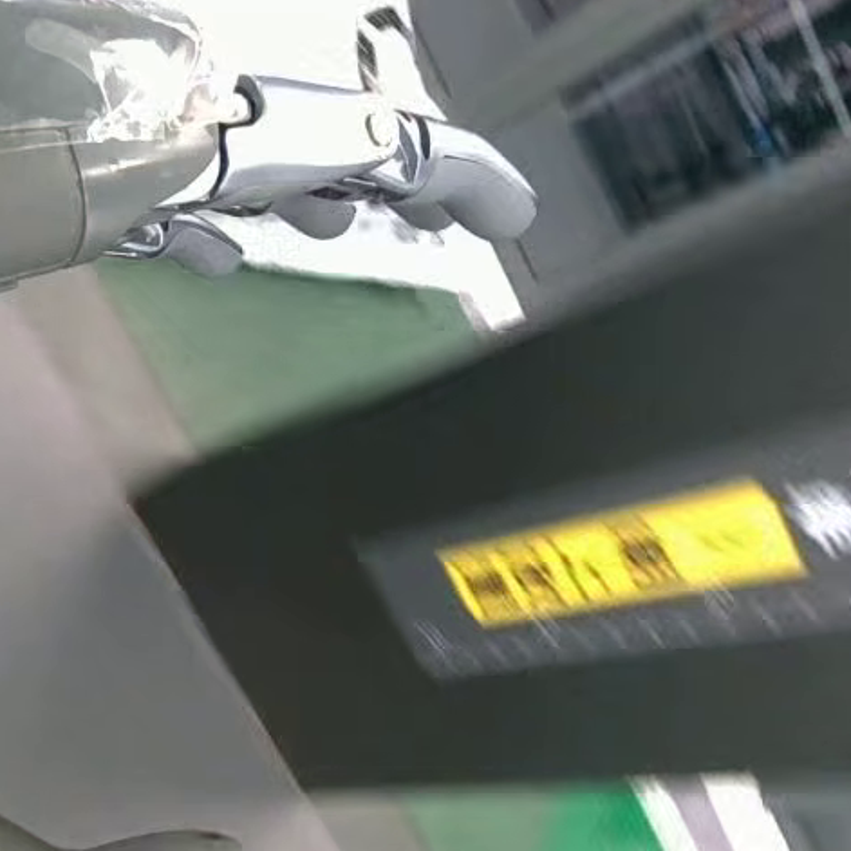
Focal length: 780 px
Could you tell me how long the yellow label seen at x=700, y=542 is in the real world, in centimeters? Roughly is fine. A ruler laid along the yellow label seen at x=700, y=542 would read about 8 cm.
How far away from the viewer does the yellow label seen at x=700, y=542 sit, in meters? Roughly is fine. The distance between the lens and the yellow label seen at x=700, y=542 is 0.18 m.
